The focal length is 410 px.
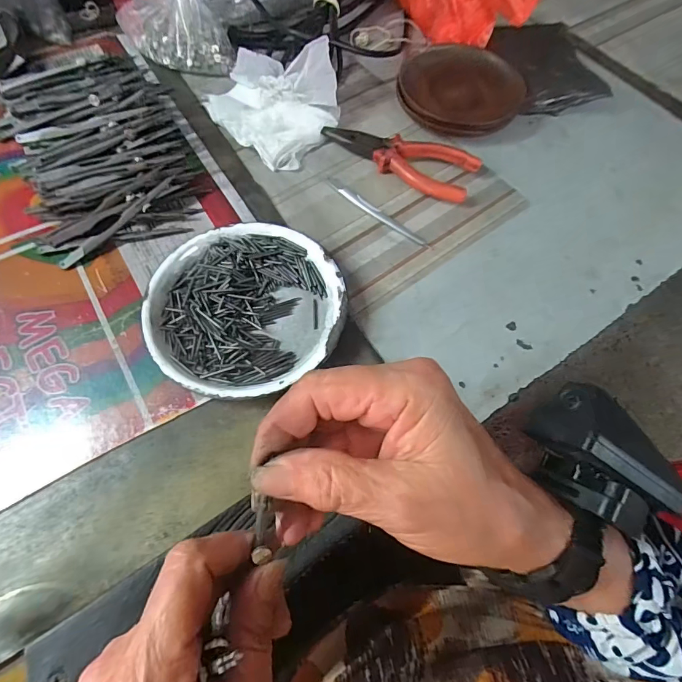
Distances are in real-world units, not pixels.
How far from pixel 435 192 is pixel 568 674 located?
0.333 metres

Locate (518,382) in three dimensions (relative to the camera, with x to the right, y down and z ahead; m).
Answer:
(0.121, 0.028, 0.282)

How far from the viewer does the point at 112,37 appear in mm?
425

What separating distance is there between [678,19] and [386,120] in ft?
1.313

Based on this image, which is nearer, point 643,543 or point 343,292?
point 643,543

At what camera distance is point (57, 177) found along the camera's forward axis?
30.7cm

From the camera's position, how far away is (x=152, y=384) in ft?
0.877

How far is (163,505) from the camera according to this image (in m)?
0.235

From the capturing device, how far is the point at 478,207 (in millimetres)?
351

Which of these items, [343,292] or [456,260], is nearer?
[343,292]

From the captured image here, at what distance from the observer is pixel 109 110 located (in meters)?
0.326

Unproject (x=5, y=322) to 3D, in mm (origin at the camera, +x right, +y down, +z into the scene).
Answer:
(-229, -12, 281)

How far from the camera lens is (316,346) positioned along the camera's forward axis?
10.89 inches

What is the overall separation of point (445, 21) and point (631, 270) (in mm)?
305

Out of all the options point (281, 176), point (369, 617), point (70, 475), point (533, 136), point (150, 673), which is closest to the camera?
point (150, 673)

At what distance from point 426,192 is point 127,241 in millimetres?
241

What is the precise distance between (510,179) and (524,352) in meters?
0.171

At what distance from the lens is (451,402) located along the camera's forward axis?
15.0cm

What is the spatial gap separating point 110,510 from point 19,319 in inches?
5.88

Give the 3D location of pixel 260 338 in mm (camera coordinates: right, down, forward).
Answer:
(-54, -1, 277)

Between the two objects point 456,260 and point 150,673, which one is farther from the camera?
point 456,260

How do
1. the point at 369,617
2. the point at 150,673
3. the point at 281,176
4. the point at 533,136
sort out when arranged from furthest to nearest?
the point at 533,136 > the point at 281,176 > the point at 369,617 > the point at 150,673

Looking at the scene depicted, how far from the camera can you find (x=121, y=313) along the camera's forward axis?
0.947 feet
